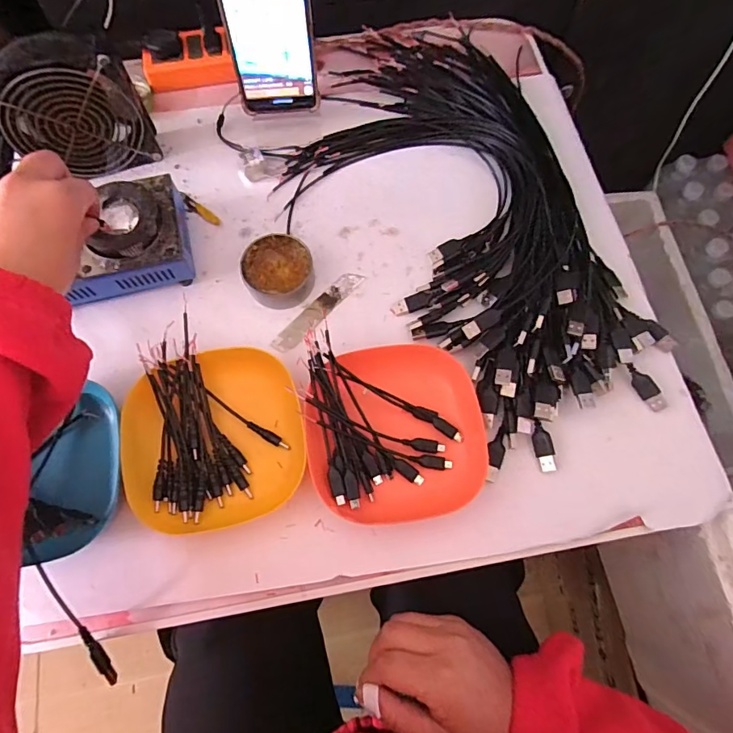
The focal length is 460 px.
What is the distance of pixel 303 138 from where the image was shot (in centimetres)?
48.9

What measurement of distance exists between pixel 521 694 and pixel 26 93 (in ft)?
1.965

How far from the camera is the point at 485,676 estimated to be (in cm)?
30.9

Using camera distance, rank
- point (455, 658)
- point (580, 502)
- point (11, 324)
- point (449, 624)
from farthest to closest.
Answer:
1. point (580, 502)
2. point (449, 624)
3. point (455, 658)
4. point (11, 324)

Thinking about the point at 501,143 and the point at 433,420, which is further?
the point at 501,143

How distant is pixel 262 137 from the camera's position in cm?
49.0

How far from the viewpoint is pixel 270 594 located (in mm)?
353

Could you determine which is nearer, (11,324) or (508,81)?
(11,324)

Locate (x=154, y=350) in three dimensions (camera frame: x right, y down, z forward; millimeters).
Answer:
(-171, -13, 374)

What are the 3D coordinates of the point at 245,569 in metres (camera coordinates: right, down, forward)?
(-0.093, 0.156, 0.356)

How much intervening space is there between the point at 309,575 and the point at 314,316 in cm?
22.0

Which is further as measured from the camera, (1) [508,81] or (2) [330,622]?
(1) [508,81]

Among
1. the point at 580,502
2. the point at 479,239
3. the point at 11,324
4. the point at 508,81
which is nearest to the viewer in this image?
the point at 11,324

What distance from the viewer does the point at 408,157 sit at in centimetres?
49.0

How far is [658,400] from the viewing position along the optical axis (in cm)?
39.6

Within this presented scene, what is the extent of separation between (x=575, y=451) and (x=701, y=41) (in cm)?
61.5

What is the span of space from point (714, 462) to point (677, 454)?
30mm

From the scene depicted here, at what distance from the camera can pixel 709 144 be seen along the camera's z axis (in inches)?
32.61

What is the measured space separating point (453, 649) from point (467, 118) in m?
0.483

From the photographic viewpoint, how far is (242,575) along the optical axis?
1.166 ft

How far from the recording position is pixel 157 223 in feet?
1.361

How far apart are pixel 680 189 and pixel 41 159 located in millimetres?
956

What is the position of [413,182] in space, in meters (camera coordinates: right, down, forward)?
(0.049, -0.193, 0.484)
